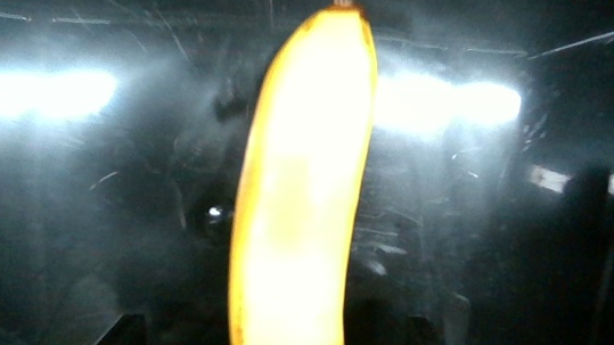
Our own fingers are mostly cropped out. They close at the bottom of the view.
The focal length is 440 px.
(1) How much up-down offset separates the banana located at <304, 214> from the TCP's approach line in the tool frame?
Solution: 5.5 centimetres up
(2) Give the depth of the banana located at <304, 214> relative to the camera.
Solution: ~12.0 centimetres
(3) How big is the sideways gap from the hand to the banana located at <304, 214>, and which way?
Solution: 1.1 centimetres to the right
